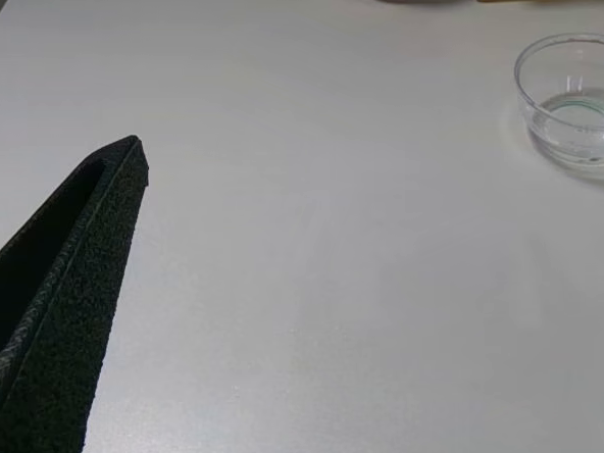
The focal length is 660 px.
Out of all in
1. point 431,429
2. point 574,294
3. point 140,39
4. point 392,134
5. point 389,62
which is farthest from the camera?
point 140,39

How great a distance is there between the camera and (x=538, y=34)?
0.464 m

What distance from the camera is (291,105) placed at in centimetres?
43.3

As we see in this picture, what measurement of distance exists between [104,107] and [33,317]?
1.293 feet

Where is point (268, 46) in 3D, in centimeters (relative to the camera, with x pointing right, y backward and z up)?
(-2.4, -48.1, 13.3)

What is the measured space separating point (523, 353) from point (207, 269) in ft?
0.535

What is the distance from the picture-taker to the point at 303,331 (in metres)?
0.321

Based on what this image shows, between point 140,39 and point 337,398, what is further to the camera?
point 140,39

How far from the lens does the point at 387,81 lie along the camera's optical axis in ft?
1.452

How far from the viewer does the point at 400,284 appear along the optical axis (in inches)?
13.06

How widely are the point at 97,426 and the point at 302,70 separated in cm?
26.8

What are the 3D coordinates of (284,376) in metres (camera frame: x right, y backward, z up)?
(-0.007, -0.306, -0.068)

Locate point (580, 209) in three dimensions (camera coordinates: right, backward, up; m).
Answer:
(0.153, -0.351, 0.009)

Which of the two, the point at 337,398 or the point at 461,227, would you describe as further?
the point at 461,227

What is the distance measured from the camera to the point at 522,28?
0.468 metres

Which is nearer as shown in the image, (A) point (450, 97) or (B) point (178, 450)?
(B) point (178, 450)

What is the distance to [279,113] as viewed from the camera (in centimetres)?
43.0

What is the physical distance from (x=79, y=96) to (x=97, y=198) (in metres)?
0.391

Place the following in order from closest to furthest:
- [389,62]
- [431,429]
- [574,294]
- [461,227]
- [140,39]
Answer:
1. [431,429]
2. [574,294]
3. [461,227]
4. [389,62]
5. [140,39]

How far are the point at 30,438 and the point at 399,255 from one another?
0.904 ft

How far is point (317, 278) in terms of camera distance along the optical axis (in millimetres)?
340

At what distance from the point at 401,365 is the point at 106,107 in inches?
10.79

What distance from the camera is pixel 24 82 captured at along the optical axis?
1.584ft
